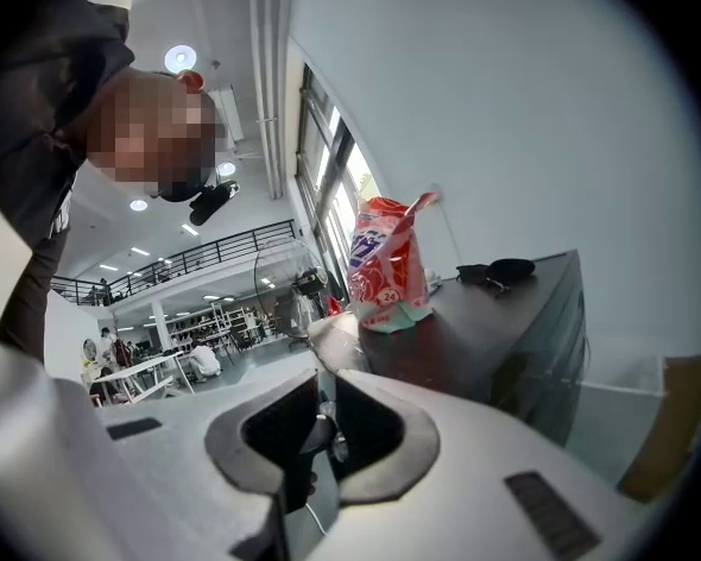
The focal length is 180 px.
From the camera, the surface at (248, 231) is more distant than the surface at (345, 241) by two hundred eight centimetres.
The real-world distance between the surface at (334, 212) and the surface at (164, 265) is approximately five hundred eighty-one centimetres.
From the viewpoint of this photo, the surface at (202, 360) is two hundred thirty-eight centimetres away.
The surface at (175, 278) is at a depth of three hundred eighty-seven centimetres.
